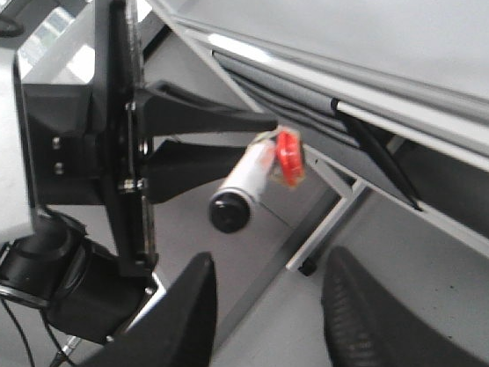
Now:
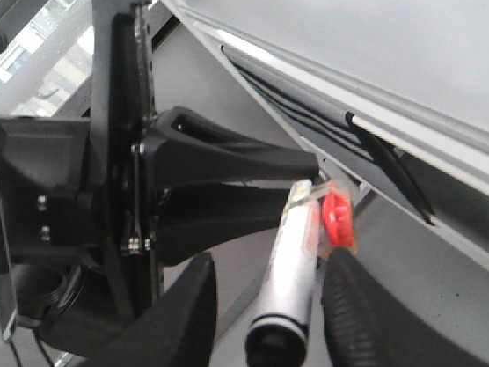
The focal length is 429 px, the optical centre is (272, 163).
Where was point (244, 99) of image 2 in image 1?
[236, 103]
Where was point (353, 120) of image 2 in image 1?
[339, 106]
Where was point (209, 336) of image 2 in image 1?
on the gripper
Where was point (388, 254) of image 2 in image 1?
[383, 252]
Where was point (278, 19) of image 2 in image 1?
[262, 10]
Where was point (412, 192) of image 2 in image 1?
[399, 177]
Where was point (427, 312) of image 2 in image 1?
[424, 305]
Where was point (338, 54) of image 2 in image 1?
[317, 36]
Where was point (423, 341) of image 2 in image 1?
on the gripper
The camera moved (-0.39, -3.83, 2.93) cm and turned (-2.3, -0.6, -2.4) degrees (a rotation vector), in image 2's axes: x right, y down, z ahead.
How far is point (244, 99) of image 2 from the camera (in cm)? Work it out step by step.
Match in image 1: (236, 103)
Lens distortion: small
With the camera's turn undone = (236, 103) rotated by (2.3, 0.6, 2.4) degrees = (243, 84)
Parallax in y = 84 − 99 = -15 px
Pixels from centre = 84 − 163 = -79 px
Depth = (focal length × move down − pixels from centre × move ahead) / parallax = (429 × (-3.83) − (-79) × 2.93) / (-15) = (-1643.07 − (-231.47)) / (-15) = -1411.6 / (-15) = 94.1 cm
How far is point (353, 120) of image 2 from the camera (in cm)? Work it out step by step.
Match in image 1: (339, 106)
Lens distortion: small
With the camera's turn undone = (339, 106) rotated by (2.3, 0.6, 2.4) degrees = (347, 91)
Parallax in y = 91 − 120 = -29 px
Pixels from centre = 91 − 163 = -72 px
Depth = (focal length × move down − pixels from centre × move ahead) / parallax = (429 × (-3.83) − (-72) × 2.93) / (-29) = (-1643.07 − (-210.96)) / (-29) = -1432.11 / (-29) = 49.4 cm
